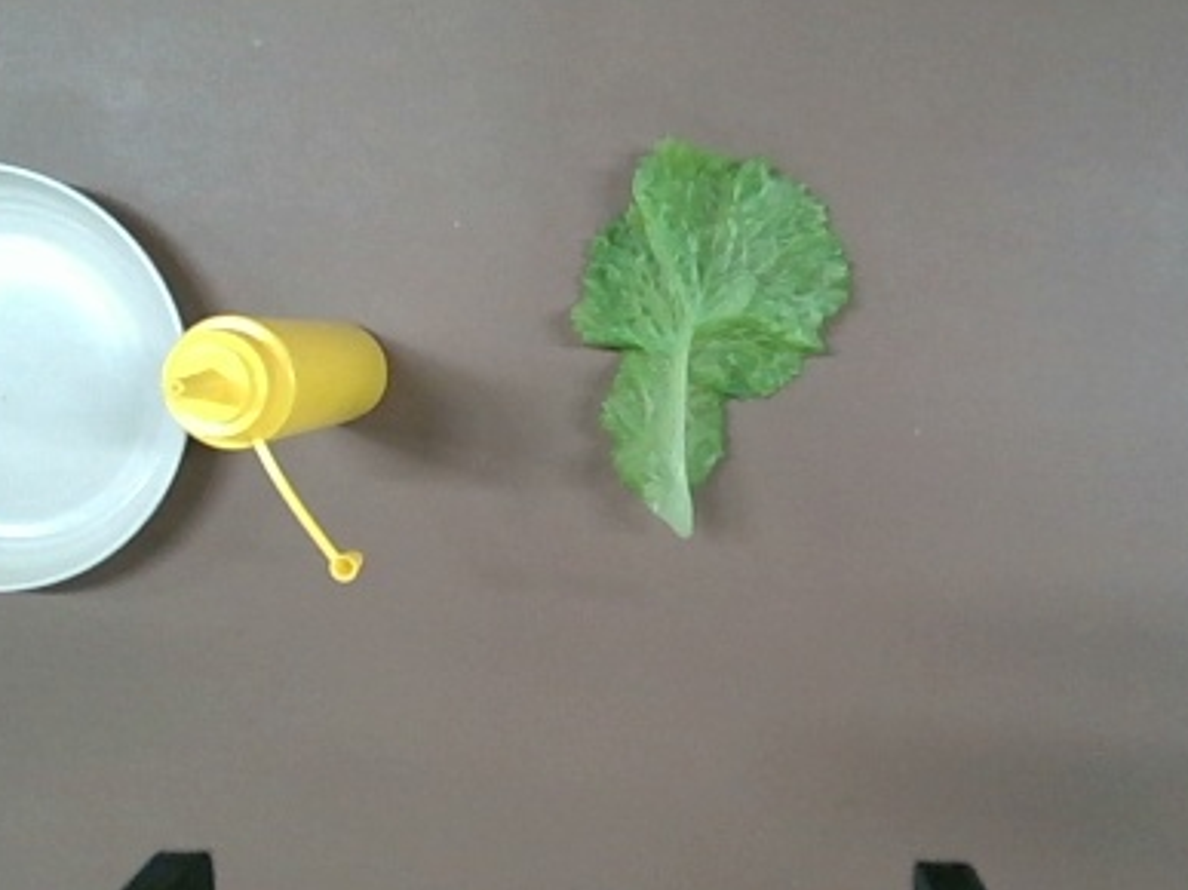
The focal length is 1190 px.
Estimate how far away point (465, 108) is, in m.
0.547
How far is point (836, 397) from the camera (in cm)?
55.6
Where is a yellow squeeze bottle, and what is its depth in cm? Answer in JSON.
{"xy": [247, 382], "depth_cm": 41.3}
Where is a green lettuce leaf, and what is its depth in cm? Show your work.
Location: (716, 280)
Endpoints: (606, 429), (789, 179)
Size in the image = sqrt((789 - 606)^2 + (429 - 179)^2) = 310 px
Physical size ≈ 14.1 cm
Distance = focal length * physical size / size in the image = 1190 * 14.1 / 310 = 54.1 cm
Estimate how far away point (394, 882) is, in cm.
59.0
